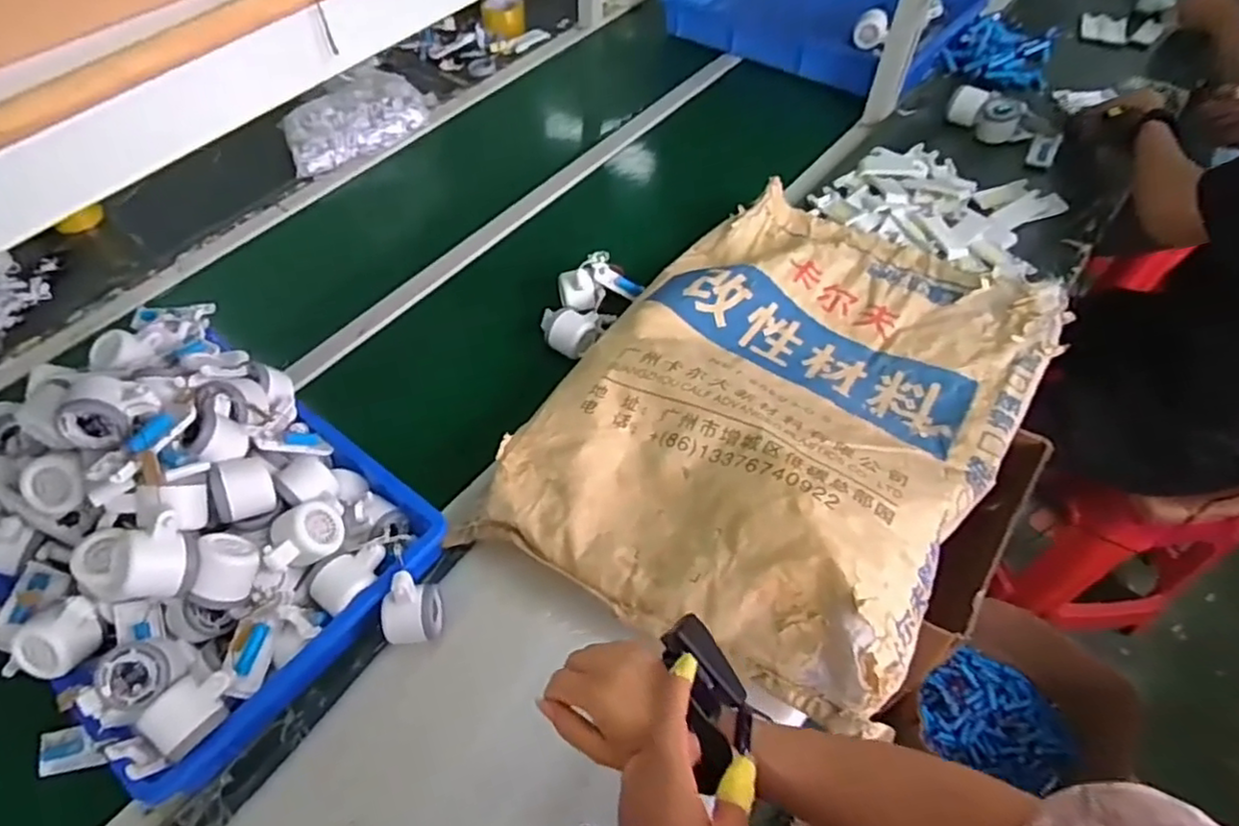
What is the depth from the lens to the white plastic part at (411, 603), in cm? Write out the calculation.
Edge pixels: (405, 570), (405, 645)
Real size parallel to the image plane ≈ 7.7 cm
Apparent size = 645 - 570 = 75 px
Focal length ≈ 670 px
Depth = focal length * real size / apparent size = 670 * 7.7 / 75 = 68.8 cm
